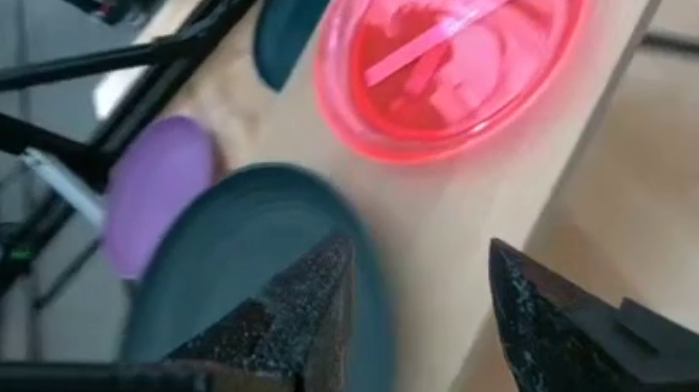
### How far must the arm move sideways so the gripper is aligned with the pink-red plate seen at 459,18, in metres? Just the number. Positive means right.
+0.043

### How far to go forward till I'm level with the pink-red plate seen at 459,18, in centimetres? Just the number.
20.9

